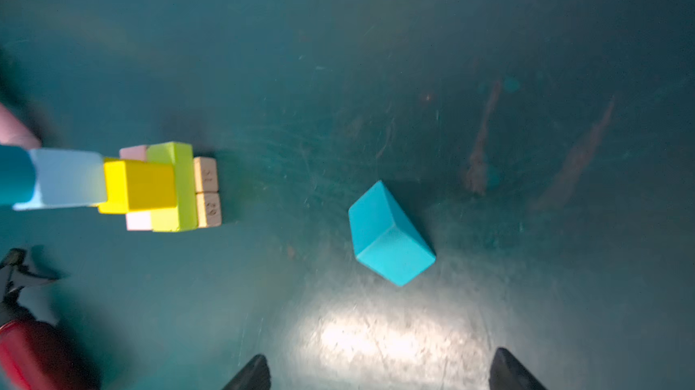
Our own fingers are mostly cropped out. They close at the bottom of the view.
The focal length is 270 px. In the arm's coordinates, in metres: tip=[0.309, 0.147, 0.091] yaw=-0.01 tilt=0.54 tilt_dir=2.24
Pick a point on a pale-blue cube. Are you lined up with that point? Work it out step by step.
Pale-blue cube: at (392, 249)
Where the gripper would land: (415, 290)
Error right in the picture ≈ -0.008 m
Error up in the picture ≈ 0.028 m
Picture right, in the arm's axes = (cos(yaw), sin(yaw)) = (cos(-0.01), sin(-0.01)) = (1.000, -0.010)
Picture up, in the arm's axes = (-sin(yaw), cos(yaw)) = (0.010, 1.000)
Move = error right × picture right + error up × picture up = -0.008 × (1.000, -0.010) + 0.028 × (0.010, 1.000) = (-0.008, 0.028) m
New position = tip + move = (0.309, 0.147) + (-0.008, 0.028) = (0.301, 0.175) m
Length of the move = √((-0.008)² + 0.028²) = 0.029 m
Lined up (within 0.02 m)? 0.029 ≥ 0.02, so no
